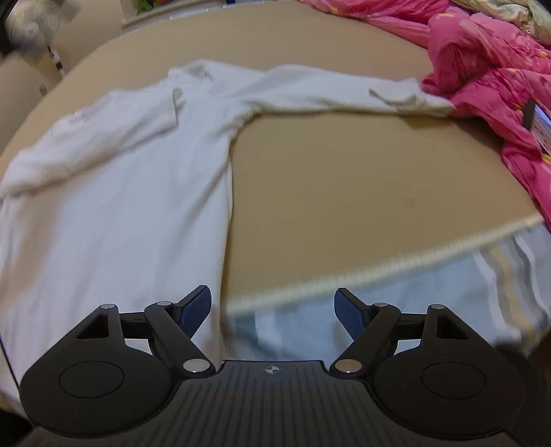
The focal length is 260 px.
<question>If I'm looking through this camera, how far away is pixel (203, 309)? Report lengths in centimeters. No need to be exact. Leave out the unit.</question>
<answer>12</answer>
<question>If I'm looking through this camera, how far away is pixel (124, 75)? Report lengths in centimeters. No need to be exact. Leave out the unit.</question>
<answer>50</answer>
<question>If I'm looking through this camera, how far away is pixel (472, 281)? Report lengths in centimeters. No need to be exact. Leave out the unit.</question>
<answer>19</answer>
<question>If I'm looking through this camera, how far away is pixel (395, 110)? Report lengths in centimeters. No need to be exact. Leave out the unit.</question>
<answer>31</answer>
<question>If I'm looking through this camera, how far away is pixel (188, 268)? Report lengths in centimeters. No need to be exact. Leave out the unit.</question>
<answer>19</answer>
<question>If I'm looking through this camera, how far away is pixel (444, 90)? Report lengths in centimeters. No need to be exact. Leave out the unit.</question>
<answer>32</answer>
